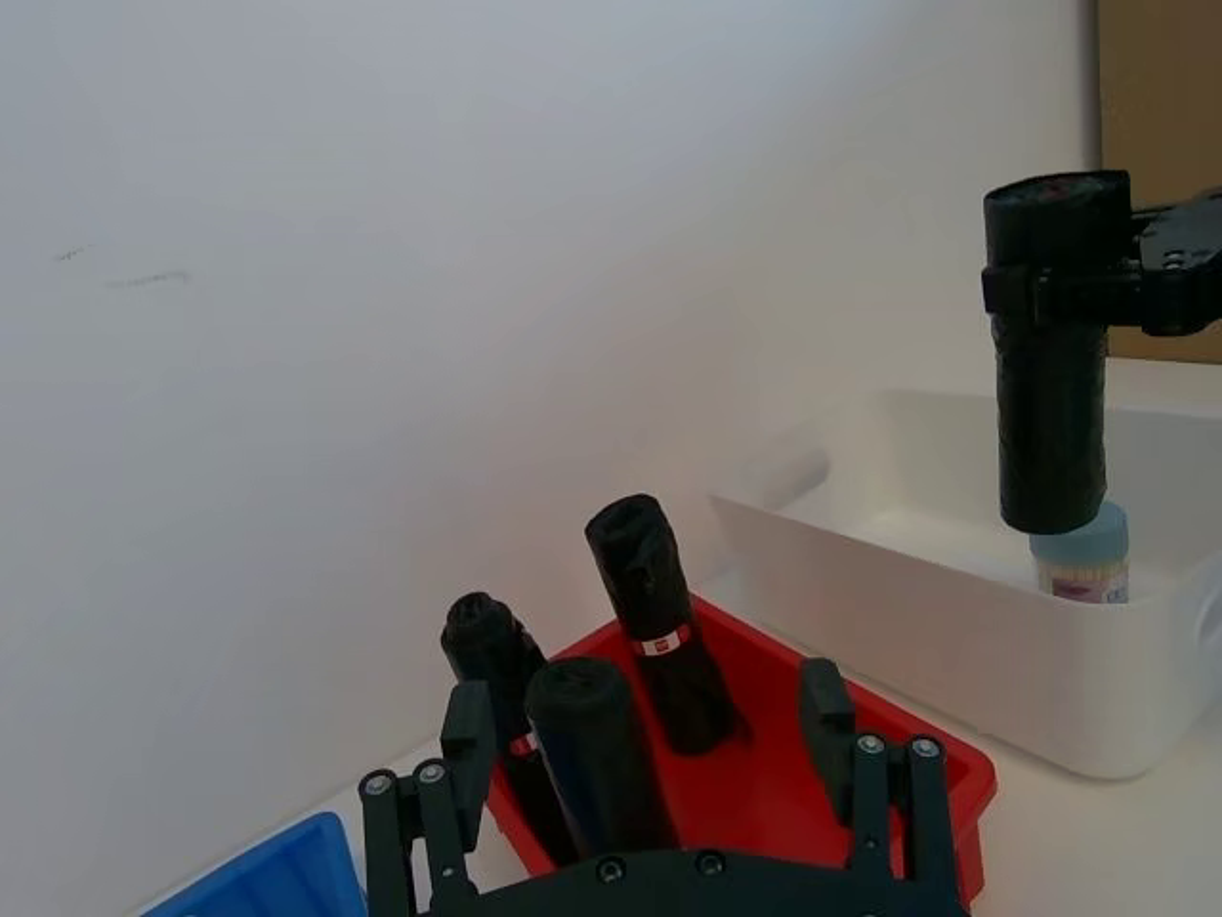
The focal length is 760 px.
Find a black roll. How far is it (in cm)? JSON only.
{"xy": [594, 755], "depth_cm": 27.5}
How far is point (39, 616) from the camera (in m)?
0.411
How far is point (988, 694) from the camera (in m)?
0.383
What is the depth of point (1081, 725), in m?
0.344
